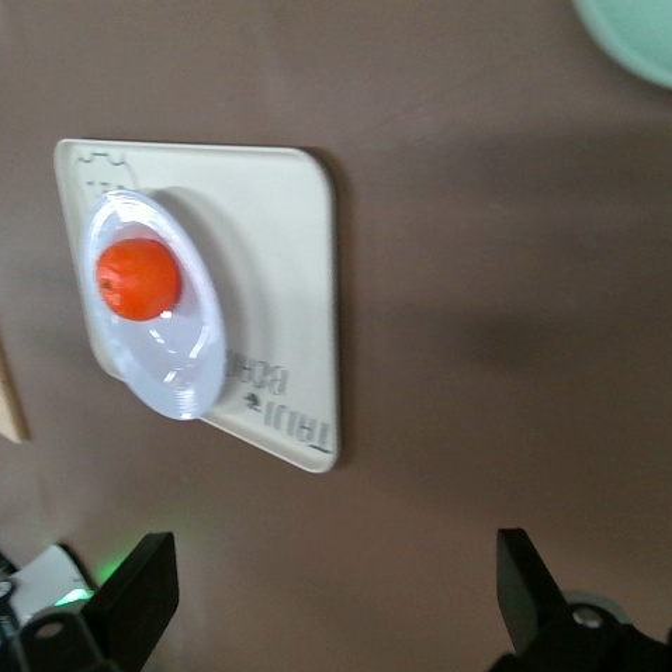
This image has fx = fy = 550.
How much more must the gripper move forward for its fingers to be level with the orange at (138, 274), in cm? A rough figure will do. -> 33 cm ahead.
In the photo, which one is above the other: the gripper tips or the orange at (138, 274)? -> The orange at (138, 274) appears above the gripper tips in the photo.
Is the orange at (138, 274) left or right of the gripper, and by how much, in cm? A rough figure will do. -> Best guess: 19 cm left.
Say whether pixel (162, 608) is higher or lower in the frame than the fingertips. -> Pixel (162, 608) is lower in the frame.
